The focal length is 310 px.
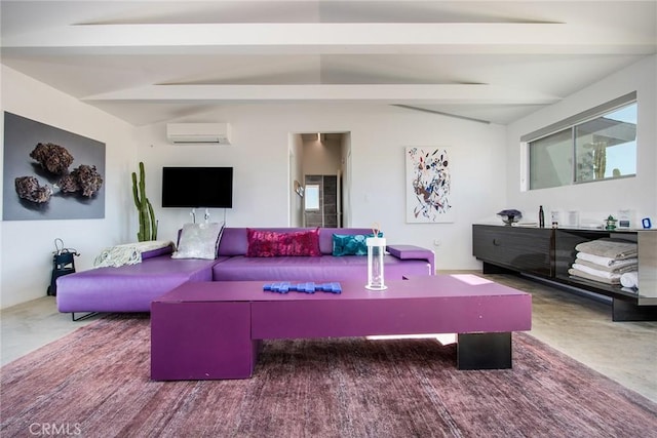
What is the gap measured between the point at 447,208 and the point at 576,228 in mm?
2119

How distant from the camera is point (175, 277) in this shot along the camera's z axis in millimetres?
2506

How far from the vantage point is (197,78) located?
12.8 ft

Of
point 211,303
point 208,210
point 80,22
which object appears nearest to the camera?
point 211,303

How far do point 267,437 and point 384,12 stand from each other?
327cm

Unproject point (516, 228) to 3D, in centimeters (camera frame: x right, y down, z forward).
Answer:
(231, 11, 382)

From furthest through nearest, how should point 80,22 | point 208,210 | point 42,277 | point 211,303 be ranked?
1. point 208,210
2. point 42,277
3. point 80,22
4. point 211,303

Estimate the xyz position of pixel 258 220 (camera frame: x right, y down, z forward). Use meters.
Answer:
(-1.16, 0.02, 5.14)

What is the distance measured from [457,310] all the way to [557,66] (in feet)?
10.3

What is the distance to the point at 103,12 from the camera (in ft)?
8.57

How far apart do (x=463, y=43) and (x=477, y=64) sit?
0.95 metres

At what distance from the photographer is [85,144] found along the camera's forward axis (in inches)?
158

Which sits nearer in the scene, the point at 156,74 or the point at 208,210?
the point at 156,74

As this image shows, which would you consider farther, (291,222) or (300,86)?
(291,222)

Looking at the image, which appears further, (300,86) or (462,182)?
(462,182)

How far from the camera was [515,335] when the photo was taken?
227 centimetres

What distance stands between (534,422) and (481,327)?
46cm

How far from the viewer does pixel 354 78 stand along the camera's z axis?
14.3ft

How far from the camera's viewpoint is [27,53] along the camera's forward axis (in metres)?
2.82

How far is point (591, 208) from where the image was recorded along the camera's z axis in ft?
11.1

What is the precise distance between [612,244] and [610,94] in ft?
5.38

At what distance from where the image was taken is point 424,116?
16.8 feet

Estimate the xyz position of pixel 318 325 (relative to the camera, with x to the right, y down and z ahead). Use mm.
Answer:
(-51, 553, 1611)
